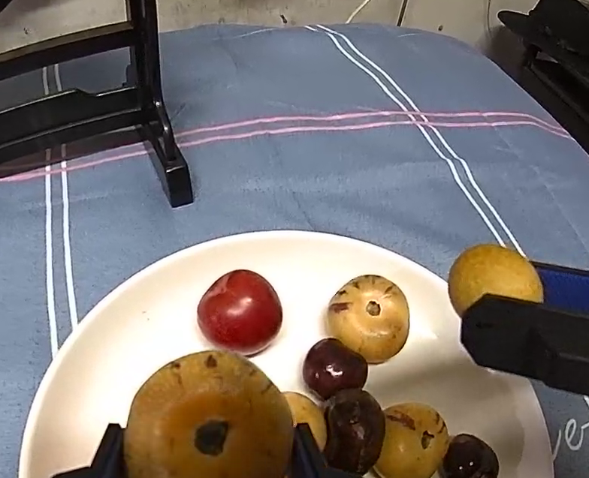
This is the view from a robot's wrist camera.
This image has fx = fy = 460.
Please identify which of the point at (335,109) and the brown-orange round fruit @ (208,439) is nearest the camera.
The brown-orange round fruit @ (208,439).

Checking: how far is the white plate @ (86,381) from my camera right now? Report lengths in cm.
About 19.4 centimeters.

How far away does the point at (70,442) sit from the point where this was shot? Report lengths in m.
About 0.175 meters.

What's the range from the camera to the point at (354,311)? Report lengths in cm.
About 23.1 centimeters.

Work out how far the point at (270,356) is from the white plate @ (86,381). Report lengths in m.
About 0.095 meters.

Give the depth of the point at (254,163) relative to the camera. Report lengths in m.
About 0.345 meters.

